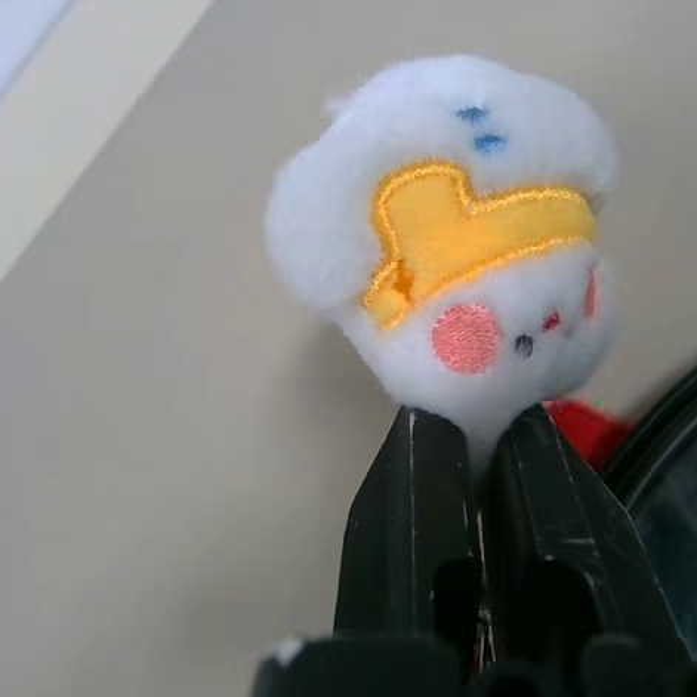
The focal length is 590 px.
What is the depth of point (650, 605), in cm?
6.1
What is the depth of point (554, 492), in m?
0.069
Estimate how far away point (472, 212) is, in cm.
8.3
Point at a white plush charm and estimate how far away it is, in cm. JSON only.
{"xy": [432, 224], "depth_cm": 8.3}
